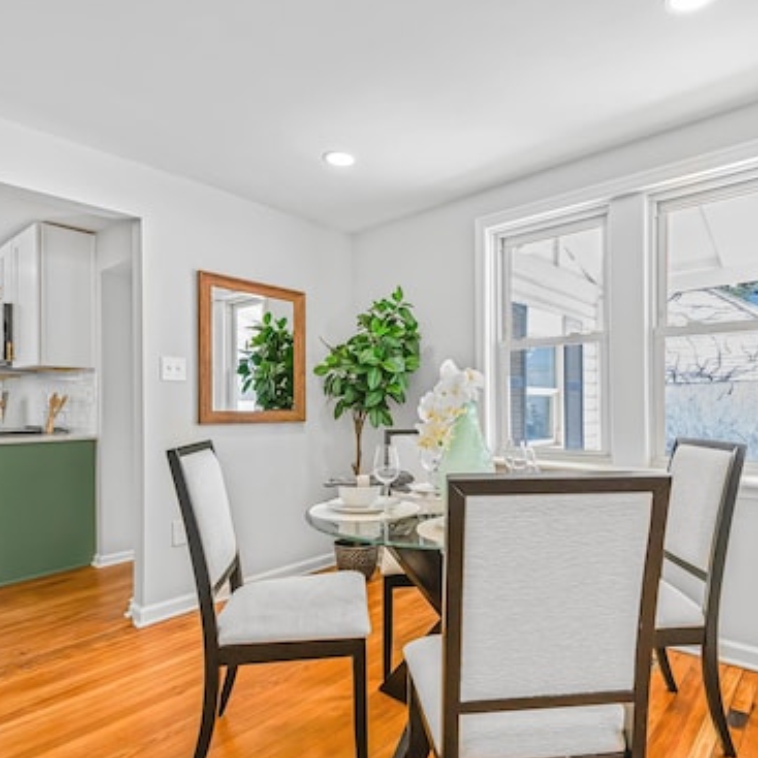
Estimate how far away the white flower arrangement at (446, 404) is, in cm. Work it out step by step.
Opposite edges: (468, 368), (421, 446)
Physical size ~ 29.6 cm
Size in the image = sqrt((468 - 421)**2 + (446 - 368)**2) = 91 px
Focal length ~ 560 px
Distance from the camera = focal length * physical size / size in the image = 560 * 29.6 / 91 = 182.2 cm
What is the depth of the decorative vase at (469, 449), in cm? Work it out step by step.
Opposite edges: (473, 403), (441, 494)
Physical size ~ 31.6 cm
Size in the image = sqrt((473 - 441)**2 + (494 - 403)**2) = 96 px
Distance from the camera = focal length * physical size / size in the image = 560 * 31.6 / 96 = 184.3 cm
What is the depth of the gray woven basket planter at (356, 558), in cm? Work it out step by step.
Opposite edges: (335, 560), (378, 560)
Physical size ~ 28.5 cm
Size in the image = 378 - 335 = 43 px
Distance from the camera = focal length * physical size / size in the image = 560 * 28.5 / 43 = 371.2 cm
